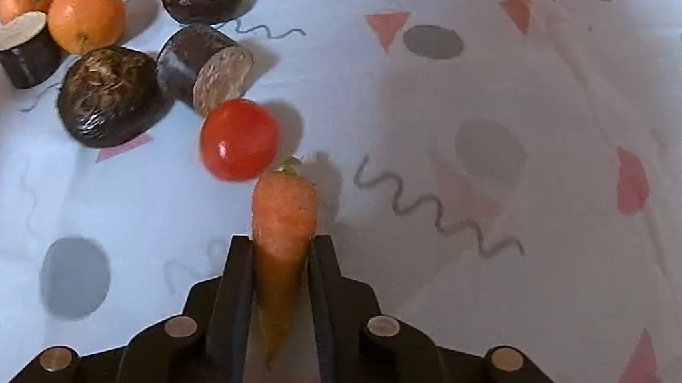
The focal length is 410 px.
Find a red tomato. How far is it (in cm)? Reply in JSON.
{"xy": [239, 134], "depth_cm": 13.9}
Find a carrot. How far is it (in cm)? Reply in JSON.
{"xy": [283, 197], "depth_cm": 11.9}
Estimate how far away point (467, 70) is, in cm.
17.6
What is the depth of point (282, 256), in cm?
10.9
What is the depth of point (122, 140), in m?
0.16
